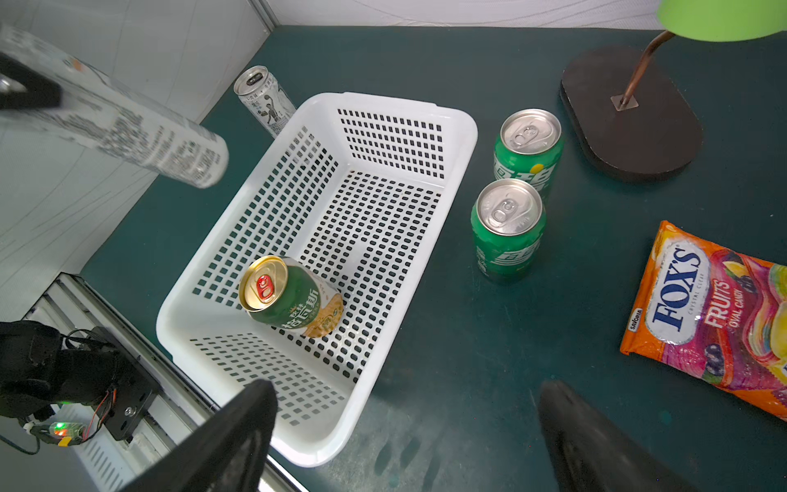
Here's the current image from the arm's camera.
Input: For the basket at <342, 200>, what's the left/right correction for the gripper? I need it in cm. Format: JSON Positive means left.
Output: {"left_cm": 9.6}
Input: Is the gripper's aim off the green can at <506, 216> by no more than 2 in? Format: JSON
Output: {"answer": false}
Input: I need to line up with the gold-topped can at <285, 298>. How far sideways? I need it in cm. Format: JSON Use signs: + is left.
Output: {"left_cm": 11.3}
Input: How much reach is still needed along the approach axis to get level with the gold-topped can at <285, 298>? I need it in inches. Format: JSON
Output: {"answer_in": 6.0}
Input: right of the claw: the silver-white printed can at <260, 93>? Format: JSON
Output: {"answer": false}
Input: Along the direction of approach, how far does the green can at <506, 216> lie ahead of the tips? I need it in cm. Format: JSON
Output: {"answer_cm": 17.0}
